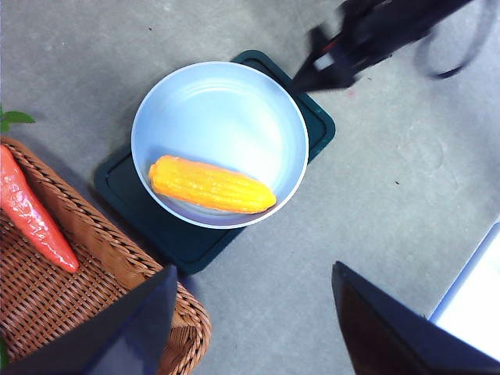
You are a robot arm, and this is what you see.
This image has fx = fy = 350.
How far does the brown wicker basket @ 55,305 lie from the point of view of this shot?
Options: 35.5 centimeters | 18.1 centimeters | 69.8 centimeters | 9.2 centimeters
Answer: 35.5 centimeters
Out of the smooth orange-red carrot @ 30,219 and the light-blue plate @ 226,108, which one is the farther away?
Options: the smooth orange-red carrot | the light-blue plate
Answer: the light-blue plate
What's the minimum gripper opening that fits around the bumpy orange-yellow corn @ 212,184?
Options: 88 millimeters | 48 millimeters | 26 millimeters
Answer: 48 millimeters
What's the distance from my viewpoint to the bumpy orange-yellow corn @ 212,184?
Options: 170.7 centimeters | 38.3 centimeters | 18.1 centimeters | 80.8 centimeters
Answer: 38.3 centimeters
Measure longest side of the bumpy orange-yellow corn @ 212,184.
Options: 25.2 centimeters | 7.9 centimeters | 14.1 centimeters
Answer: 14.1 centimeters
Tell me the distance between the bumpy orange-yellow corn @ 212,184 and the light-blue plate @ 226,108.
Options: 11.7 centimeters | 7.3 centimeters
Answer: 11.7 centimeters
